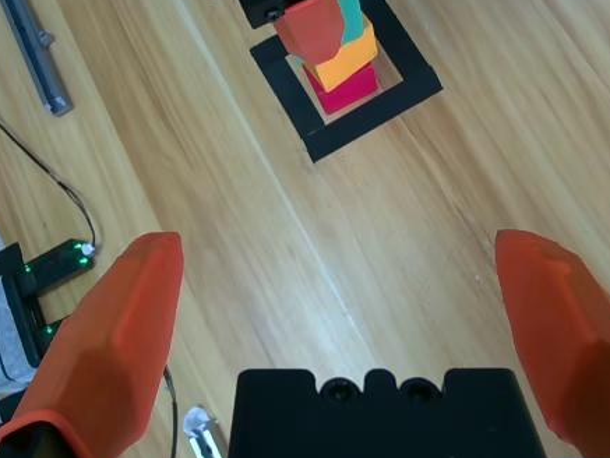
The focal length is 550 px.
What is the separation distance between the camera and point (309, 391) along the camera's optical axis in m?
0.08

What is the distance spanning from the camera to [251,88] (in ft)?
1.30

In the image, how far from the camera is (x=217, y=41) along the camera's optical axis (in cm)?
40.9

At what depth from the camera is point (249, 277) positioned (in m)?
0.38

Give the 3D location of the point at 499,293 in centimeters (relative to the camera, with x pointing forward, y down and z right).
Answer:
(34.3, 4.1, 12.3)

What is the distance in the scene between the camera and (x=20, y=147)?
43.1cm

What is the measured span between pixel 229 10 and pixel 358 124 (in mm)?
136

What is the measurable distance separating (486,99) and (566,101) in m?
0.05

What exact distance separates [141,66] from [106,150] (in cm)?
7.0

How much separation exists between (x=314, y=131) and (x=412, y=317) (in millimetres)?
143

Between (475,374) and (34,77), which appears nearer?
(475,374)

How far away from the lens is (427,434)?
0.07 m

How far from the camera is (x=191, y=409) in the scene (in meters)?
0.37

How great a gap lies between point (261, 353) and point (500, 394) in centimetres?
30.2

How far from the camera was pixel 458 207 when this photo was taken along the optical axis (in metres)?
0.35

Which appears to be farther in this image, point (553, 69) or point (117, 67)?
point (117, 67)

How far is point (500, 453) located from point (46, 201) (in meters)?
0.42

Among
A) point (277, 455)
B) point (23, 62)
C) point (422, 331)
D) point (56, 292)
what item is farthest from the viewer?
point (23, 62)

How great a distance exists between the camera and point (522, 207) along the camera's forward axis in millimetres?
346

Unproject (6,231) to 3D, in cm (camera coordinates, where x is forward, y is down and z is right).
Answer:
(42.5, 0.2, -23.0)

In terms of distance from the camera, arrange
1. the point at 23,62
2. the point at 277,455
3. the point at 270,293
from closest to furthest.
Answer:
1. the point at 277,455
2. the point at 270,293
3. the point at 23,62

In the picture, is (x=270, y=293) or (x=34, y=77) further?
(x=34, y=77)

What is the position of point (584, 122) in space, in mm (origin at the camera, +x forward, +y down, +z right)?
(345, -69, 180)
